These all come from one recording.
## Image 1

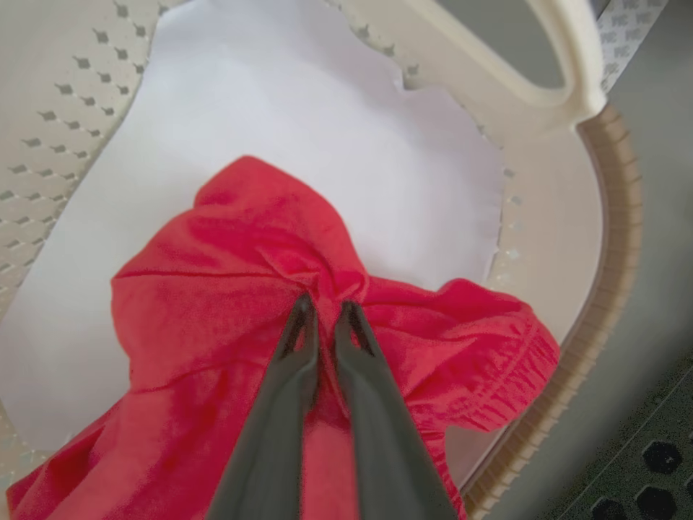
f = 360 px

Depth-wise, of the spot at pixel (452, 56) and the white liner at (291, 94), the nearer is the spot at pixel (452, 56).
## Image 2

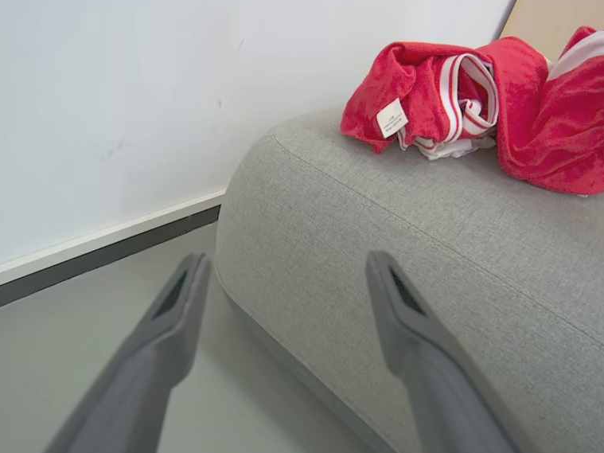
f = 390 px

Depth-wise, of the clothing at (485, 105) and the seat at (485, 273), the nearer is the seat.
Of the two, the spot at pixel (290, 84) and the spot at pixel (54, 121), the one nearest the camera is the spot at pixel (54, 121).
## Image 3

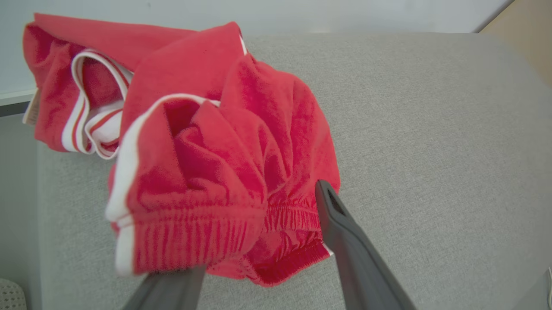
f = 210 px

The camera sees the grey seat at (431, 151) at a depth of twenty-seven centimetres.
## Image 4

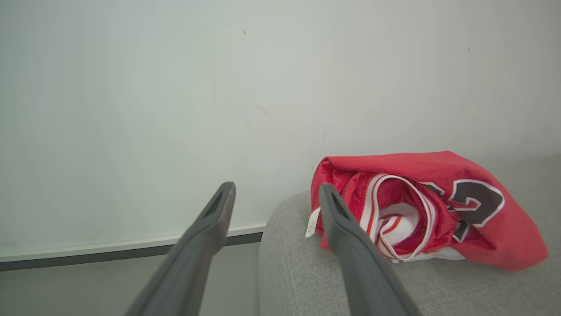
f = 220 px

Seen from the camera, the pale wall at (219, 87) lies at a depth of forty-seven centimetres.
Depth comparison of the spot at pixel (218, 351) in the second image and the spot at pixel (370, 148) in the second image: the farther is the spot at pixel (218, 351) in the second image.
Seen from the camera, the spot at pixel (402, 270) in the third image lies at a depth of twenty centimetres.
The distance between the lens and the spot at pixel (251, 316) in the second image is fifty-two centimetres.
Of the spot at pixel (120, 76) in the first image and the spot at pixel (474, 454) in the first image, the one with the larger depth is the spot at pixel (474, 454) in the first image.
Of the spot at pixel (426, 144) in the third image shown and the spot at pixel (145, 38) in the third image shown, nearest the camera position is the spot at pixel (145, 38) in the third image shown.
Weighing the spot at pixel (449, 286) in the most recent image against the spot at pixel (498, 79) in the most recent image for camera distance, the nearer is the spot at pixel (449, 286) in the most recent image.
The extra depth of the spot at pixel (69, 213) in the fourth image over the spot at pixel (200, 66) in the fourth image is ten centimetres.
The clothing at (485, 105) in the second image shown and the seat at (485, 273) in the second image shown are seventeen centimetres apart.
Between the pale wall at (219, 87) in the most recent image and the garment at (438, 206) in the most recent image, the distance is forty-four centimetres.
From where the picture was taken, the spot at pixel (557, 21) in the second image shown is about one hundred twenty-one centimetres away.
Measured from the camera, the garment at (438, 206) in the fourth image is eighteen centimetres away.
